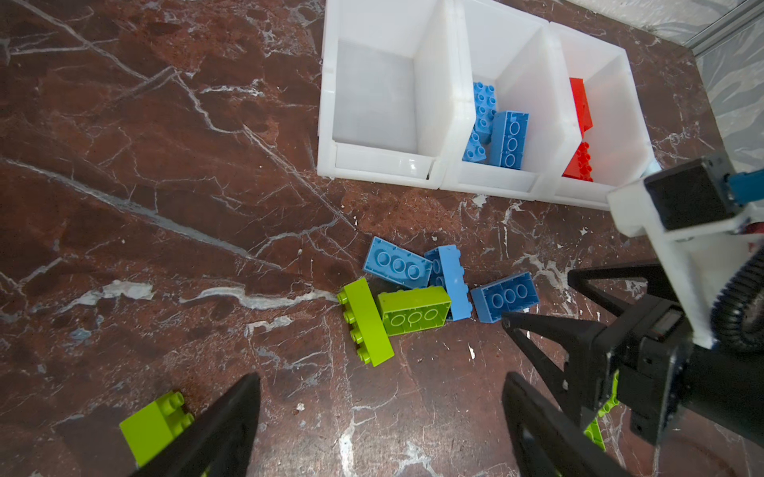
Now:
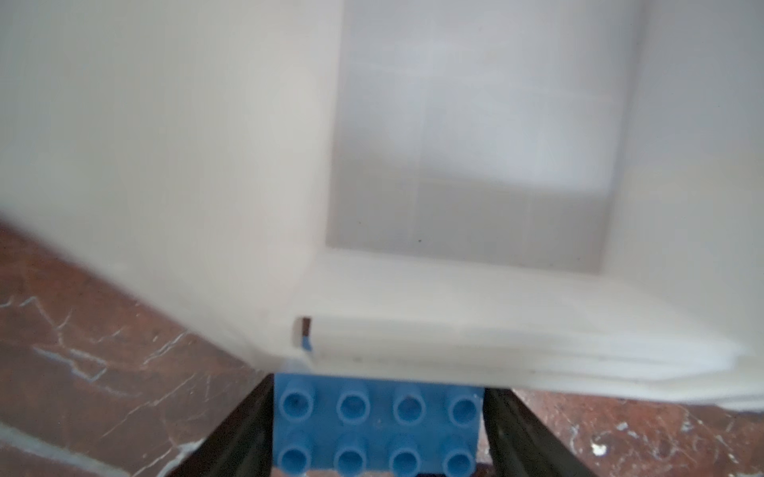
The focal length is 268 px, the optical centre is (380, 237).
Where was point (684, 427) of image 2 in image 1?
[462, 229]
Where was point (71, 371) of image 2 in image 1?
[225, 205]
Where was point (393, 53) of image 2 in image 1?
[345, 109]
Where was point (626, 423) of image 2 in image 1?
[441, 228]
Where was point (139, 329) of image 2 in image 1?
[256, 189]
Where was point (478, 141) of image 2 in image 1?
[374, 133]
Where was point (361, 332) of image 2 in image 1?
[349, 147]
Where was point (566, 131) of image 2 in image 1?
[400, 132]
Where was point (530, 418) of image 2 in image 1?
on the gripper
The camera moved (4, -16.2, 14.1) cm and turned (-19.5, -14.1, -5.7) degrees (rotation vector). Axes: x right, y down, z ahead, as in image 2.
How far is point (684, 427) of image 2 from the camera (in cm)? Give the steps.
In image 1: (462, 229)
Lens distortion: small, but non-square pixels can throw off triangulation
Estimated depth ~ 10.9 cm
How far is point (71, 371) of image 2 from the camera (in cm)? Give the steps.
In image 1: (225, 205)
Lens distortion: small, but non-square pixels can throw off triangulation
Estimated depth ~ 9.5 cm
